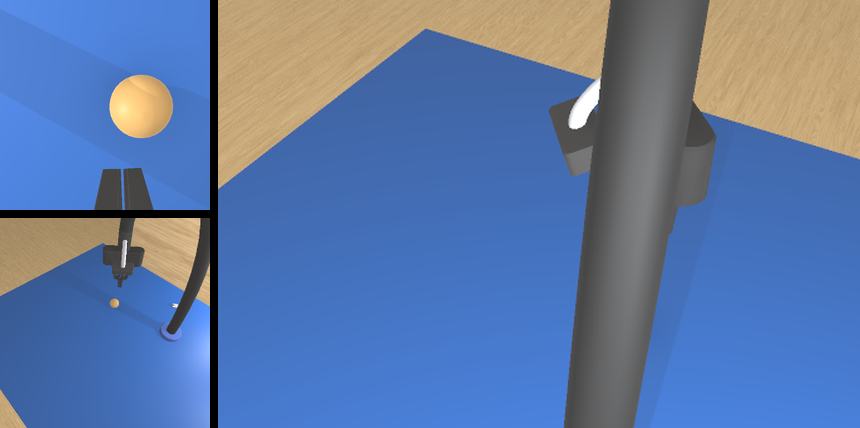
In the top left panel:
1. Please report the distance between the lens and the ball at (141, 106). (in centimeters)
22 cm
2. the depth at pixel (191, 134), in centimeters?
27 cm
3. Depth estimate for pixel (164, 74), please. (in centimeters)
26 cm
